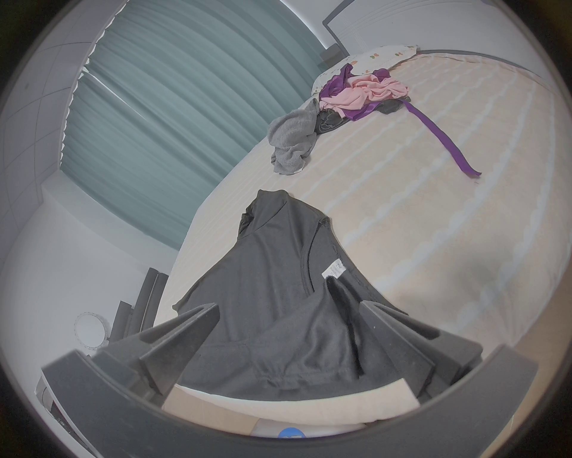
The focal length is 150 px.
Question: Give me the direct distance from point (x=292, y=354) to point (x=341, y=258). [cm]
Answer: 14.1 cm

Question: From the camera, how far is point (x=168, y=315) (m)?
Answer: 0.545 m

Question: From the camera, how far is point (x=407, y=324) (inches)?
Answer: 2.1 in

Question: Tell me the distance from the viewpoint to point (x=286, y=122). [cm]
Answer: 40.9 cm

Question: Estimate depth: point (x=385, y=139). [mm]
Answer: 244 mm

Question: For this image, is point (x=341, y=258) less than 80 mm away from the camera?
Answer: no

